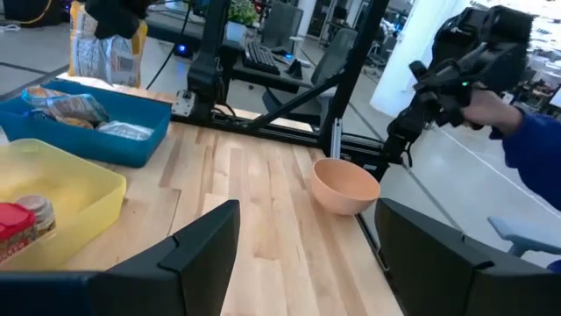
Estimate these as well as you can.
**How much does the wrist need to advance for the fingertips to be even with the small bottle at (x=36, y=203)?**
The small bottle at (x=36, y=203): 213 mm.

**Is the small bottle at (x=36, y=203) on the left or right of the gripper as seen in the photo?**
Left for the small bottle at (x=36, y=203).

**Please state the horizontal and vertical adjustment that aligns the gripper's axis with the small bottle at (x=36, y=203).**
It's 318 mm left and 113 mm down.

